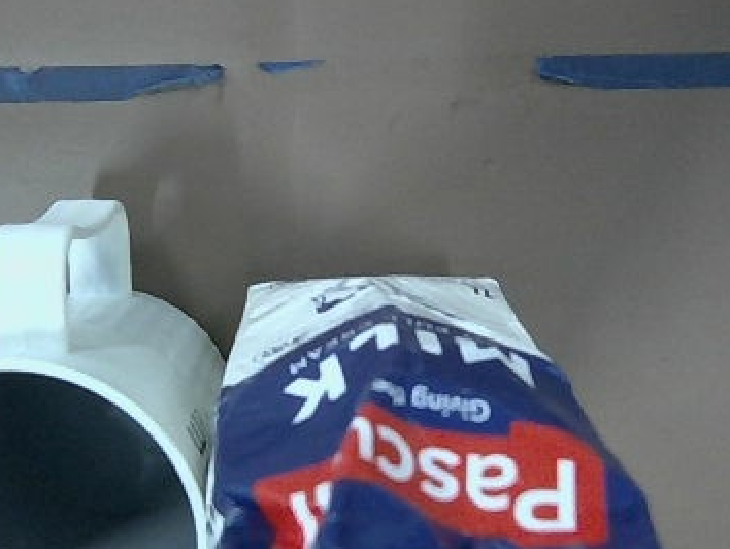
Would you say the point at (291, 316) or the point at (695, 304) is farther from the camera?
point at (695, 304)
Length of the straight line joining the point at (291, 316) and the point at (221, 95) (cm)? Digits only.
10.1
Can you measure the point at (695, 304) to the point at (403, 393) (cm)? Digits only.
18.1
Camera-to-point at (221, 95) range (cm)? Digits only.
28.0
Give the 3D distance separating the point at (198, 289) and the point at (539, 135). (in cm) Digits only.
11.2
